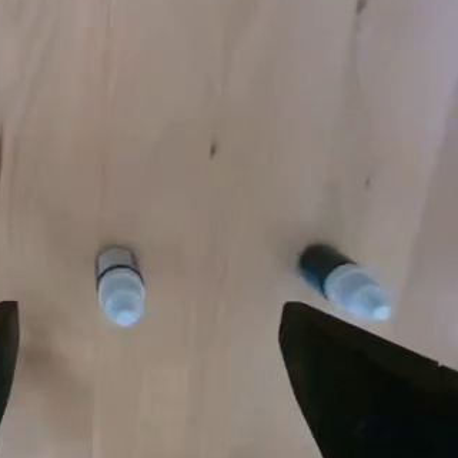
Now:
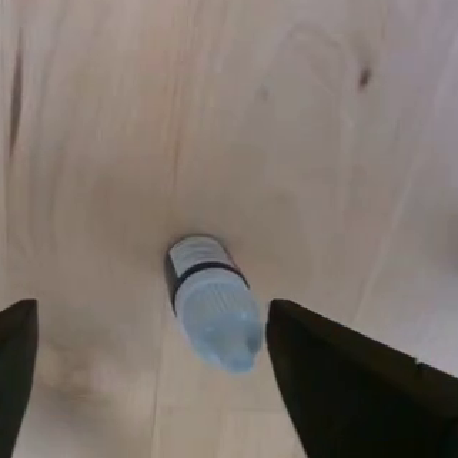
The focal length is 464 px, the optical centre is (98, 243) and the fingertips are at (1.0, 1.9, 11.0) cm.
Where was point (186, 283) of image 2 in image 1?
[104, 276]
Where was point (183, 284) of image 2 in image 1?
[103, 278]
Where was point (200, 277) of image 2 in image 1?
[112, 273]
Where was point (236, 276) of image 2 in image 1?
[134, 273]
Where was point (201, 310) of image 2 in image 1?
[113, 293]
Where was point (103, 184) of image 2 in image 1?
[55, 214]
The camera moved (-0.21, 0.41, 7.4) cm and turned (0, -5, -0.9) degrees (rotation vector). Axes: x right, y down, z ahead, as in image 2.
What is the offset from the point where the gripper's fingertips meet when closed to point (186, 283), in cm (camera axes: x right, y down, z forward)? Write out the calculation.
In image 1: (104, 276)
Lens distortion: small
Without the rotation = (104, 276) rotated by (0, 5, 0.9) degrees = (144, 277)
Disparity in x = 144 - 186 = -42 px
Pixels from centre = 144 - 98 = 46 px
Depth = (focal length * move right - pixels from centre * move ahead) / disparity = (464 * (-0.21) - 46 * 7.4) / (-42) = (-97.44 - 340.4) / (-42) = -437.84 / (-42) = 10.4 cm
Right of the camera = (x - centre x) * depth / focal length = (186 - 98) * 10.4 / 464 = 2.0 cm
Down from the camera = (y - centre y) * depth / focal length = (283 - 243) * 10.4 / 464 = 0.9 cm
From the fingertips = (right, down, depth) - fingertips = (2.0, 0.9, 10.4) - (1.0, 1.9, 11.0) = (1.0, -1.0, -0.6) cm
Would closing now pinch that exact spot? maybe
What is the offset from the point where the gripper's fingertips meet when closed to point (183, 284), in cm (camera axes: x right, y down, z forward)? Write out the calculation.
In image 1: (103, 278)
Lens distortion: small
Without the rotation = (103, 278) rotated by (0, 5, 0.9) degrees = (143, 279)
Disparity in x = 143 - 183 = -40 px
Pixels from centre = 143 - 98 = 45 px
Depth = (focal length * move right - pixels from centre * move ahead) / disparity = (464 * (-0.21) - 45 * 7.4) / (-40) = (-97.44 - 333) / (-40) = -430.44 / (-40) = 10.8 cm
Right of the camera = (x - centre x) * depth / focal length = (183 - 98) * 10.8 / 464 = 2.0 cm
Down from the camera = (y - centre y) * depth / focal length = (284 - 243) * 10.8 / 464 = 1.0 cm
From the fingertips = (right, down, depth) - fingertips = (2.0, 1.0, 10.8) - (1.0, 1.9, 11.0) = (1.0, -0.9, -0.2) cm
Would closing now pinch that exact spot? yes
